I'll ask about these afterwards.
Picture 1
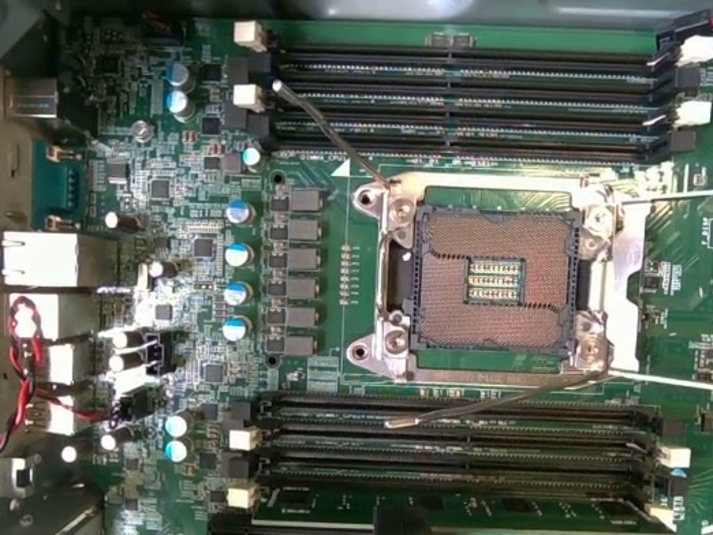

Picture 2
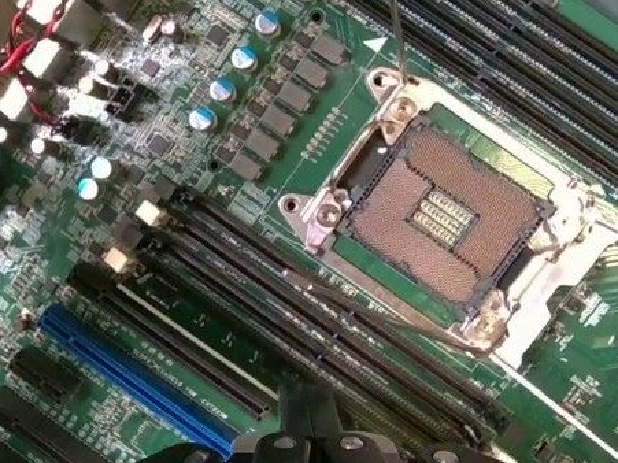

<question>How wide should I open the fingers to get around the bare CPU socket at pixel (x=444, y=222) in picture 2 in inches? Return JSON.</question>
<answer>{"value_in": 2.3}</answer>
